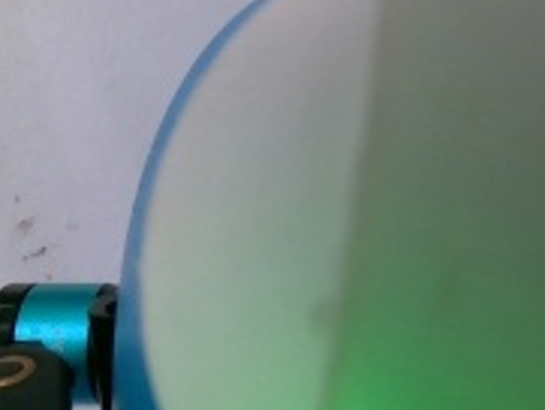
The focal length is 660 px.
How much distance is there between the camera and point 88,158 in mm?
229

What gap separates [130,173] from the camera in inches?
8.95

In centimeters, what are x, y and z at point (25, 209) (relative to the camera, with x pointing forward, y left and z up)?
(22.6, 8.2, -0.2)

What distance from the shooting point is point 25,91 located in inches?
9.28

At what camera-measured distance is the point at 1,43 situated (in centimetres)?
24.0

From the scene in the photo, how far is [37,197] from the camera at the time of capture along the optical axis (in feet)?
0.743

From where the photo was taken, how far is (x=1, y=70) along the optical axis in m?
0.238

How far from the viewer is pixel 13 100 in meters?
0.235

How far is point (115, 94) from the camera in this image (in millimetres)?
234

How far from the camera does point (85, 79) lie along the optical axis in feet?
0.775
